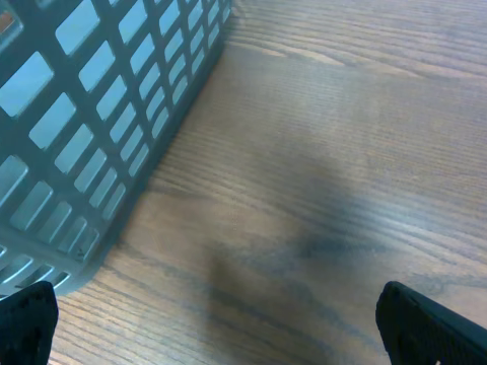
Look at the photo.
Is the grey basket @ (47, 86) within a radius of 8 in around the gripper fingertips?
yes

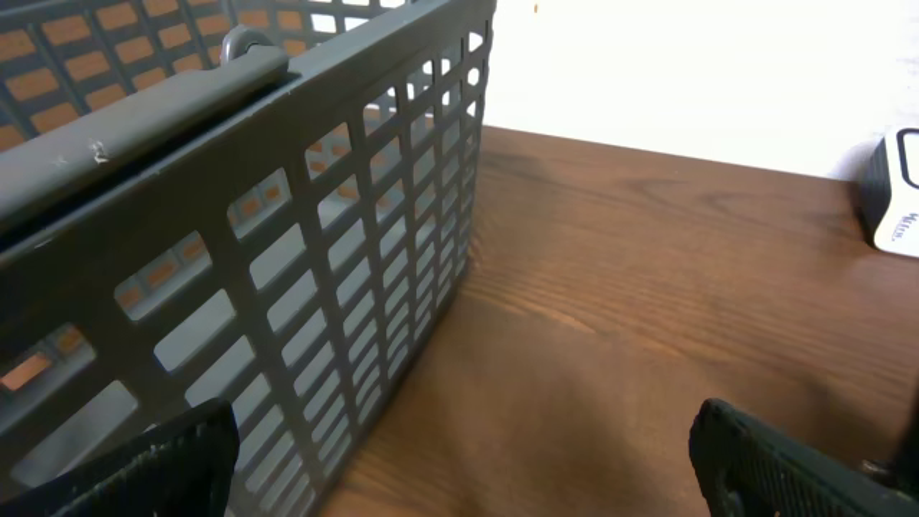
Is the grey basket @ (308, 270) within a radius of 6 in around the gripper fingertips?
yes

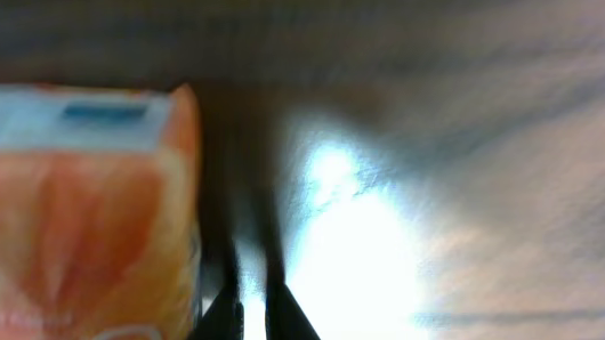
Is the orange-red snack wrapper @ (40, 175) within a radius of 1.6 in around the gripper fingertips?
no

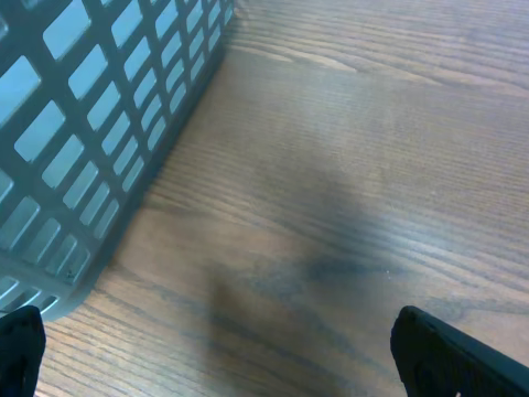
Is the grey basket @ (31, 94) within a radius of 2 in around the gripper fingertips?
no

